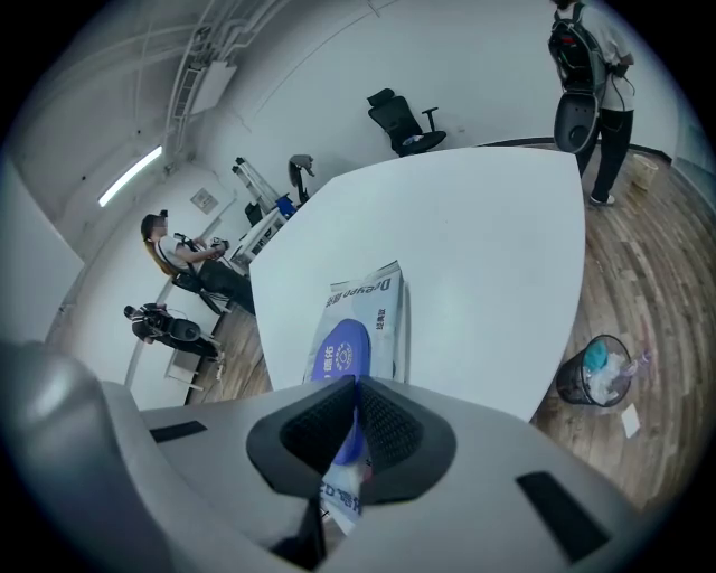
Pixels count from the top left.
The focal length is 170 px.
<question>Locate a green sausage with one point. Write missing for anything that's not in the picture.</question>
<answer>missing</answer>
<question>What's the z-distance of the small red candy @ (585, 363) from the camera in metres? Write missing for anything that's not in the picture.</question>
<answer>missing</answer>
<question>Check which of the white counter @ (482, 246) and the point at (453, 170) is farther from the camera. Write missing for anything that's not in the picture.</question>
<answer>The point at (453, 170).</answer>
